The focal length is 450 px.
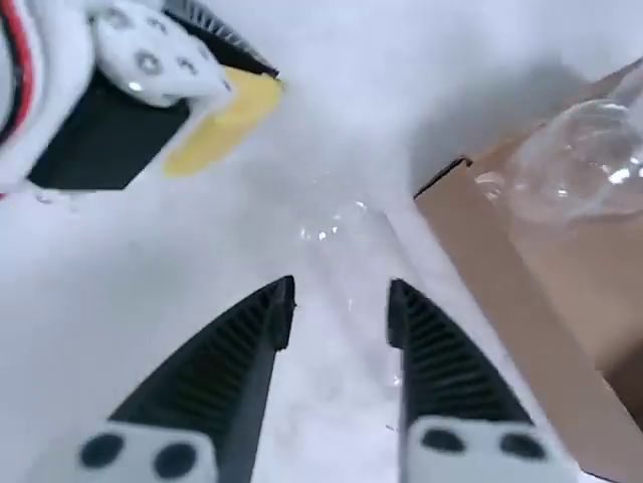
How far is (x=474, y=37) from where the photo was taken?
0.918 ft

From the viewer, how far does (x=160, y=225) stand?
209 millimetres

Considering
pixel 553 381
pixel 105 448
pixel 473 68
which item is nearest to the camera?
pixel 105 448

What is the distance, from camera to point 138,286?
0.653ft

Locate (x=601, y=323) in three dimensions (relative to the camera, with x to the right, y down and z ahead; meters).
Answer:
(0.137, 0.041, 0.231)

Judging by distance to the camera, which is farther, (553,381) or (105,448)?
(553,381)

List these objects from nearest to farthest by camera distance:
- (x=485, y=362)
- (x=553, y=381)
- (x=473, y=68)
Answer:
(x=485, y=362) → (x=553, y=381) → (x=473, y=68)

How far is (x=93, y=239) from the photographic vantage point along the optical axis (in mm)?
201

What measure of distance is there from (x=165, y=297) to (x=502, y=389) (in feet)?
0.504

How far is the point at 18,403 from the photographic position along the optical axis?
179 millimetres

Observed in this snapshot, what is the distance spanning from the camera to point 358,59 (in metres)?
0.258

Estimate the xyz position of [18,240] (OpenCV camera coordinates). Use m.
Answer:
(-0.134, 0.000, 0.195)

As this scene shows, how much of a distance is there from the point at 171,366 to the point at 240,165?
0.145 m

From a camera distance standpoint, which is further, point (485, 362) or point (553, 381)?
point (553, 381)

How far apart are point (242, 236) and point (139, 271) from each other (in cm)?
4.8

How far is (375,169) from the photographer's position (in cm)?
23.9

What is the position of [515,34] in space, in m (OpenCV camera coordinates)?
(0.116, -0.130, 0.287)

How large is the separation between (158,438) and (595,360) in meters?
0.220

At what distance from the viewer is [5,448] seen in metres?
0.174

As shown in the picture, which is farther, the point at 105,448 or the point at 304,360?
the point at 304,360

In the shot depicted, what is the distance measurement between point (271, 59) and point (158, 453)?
21.8 centimetres

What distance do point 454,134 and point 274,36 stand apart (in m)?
0.114

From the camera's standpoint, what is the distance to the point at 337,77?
252 mm
